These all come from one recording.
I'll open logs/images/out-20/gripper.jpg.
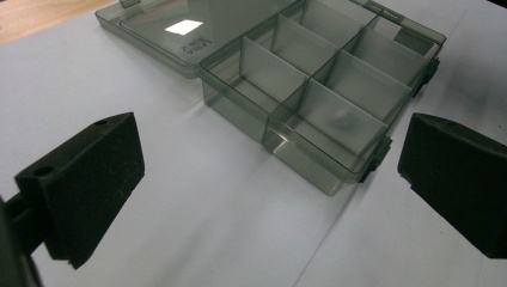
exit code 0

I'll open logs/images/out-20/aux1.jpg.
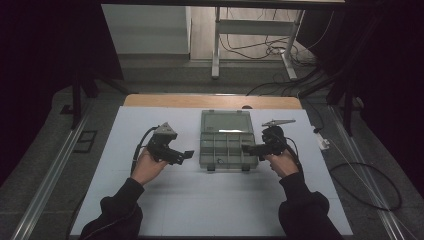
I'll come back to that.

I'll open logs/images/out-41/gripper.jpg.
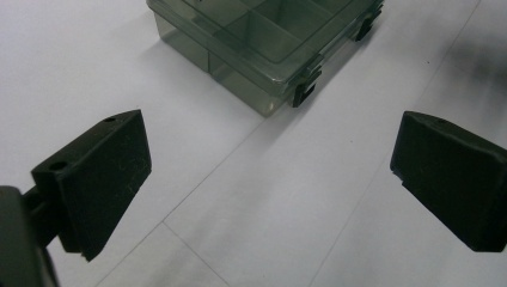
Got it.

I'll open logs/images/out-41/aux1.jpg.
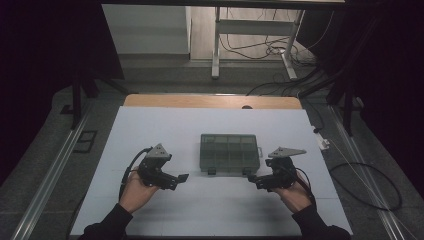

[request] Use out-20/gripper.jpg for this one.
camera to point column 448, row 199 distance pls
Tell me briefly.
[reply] Around 7.4 cm.
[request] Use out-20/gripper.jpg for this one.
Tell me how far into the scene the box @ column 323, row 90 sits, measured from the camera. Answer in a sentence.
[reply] It's roughly 18.6 cm from the lens.
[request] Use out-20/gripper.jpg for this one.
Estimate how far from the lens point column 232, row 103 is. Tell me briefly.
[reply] Roughly 18.8 cm.
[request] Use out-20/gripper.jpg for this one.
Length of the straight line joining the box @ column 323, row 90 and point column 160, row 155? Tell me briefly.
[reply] Roughly 12.6 cm.
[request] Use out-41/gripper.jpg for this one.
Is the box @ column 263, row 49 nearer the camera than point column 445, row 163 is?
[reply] No.
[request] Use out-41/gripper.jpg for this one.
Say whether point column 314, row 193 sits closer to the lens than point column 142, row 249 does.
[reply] No.
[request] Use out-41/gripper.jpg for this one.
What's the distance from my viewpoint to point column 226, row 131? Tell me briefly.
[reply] Close to 19.9 cm.
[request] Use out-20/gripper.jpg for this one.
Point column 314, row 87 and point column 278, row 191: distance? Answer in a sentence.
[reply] They're about 7.9 cm apart.
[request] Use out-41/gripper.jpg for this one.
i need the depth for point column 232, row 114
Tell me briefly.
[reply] About 20.7 cm.
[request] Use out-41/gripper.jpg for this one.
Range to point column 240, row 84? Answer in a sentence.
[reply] It's about 20.0 cm away.
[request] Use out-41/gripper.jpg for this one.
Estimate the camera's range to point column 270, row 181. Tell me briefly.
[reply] About 18.4 cm from the camera.
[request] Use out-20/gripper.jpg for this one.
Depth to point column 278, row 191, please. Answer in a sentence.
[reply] Its depth is about 18.4 cm.
